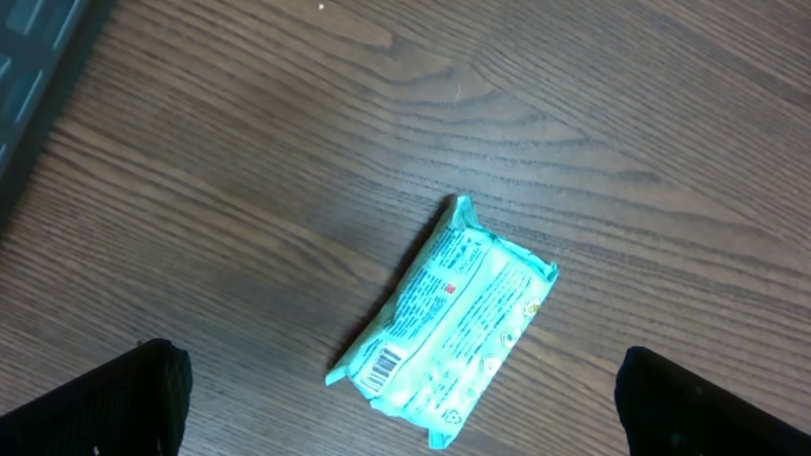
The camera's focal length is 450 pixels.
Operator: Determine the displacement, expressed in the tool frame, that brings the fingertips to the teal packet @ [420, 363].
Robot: 0.012m right / 0.113m down / 0.113m forward
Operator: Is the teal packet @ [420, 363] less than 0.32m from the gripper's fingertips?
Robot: yep
